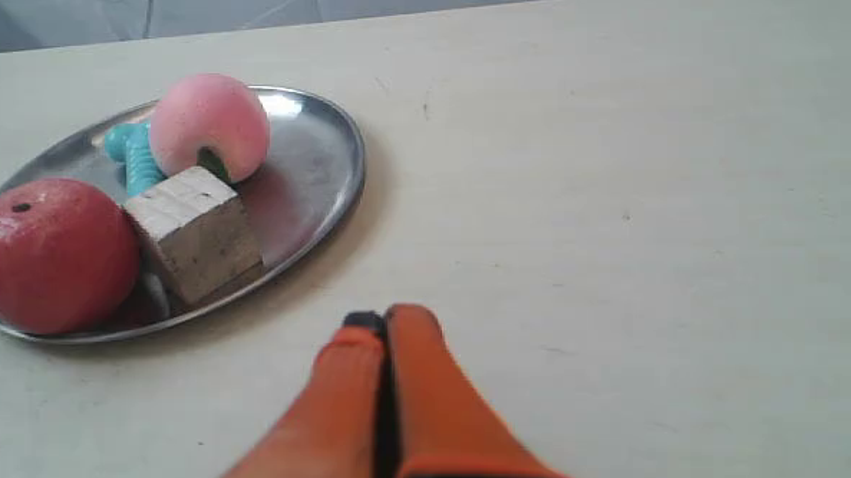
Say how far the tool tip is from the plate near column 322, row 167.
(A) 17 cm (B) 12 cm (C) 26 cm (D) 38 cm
(D)
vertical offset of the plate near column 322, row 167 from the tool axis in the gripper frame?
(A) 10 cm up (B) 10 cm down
(B)
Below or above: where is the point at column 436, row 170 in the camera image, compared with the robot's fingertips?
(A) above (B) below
(A)
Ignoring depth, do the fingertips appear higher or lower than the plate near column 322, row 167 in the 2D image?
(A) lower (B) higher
(A)
